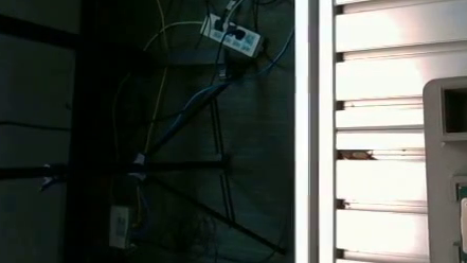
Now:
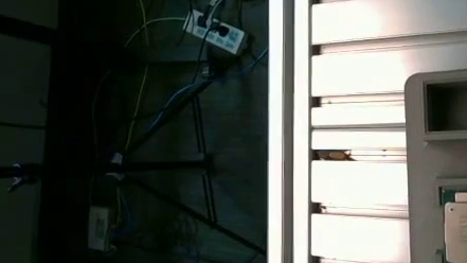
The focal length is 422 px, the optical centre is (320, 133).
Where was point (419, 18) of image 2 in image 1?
[437, 27]
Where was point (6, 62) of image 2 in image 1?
[32, 66]
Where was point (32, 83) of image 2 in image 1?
[55, 86]
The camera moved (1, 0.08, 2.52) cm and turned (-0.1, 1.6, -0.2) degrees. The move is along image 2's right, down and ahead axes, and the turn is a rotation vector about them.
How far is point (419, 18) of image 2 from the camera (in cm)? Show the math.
In image 1: (437, 27)
Lens distortion: small
Corrected for the turn = (437, 27) rotated by (0.1, -1.6, 0.2) degrees = (425, 27)
Parallax in y = 27 - 18 = 9 px, too small to triangulate
Depth by eye ≈ 29.5 cm
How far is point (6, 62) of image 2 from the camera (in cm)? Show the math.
In image 1: (32, 66)
Lens distortion: too large to triangulate
Depth by eye ≈ 139.1 cm
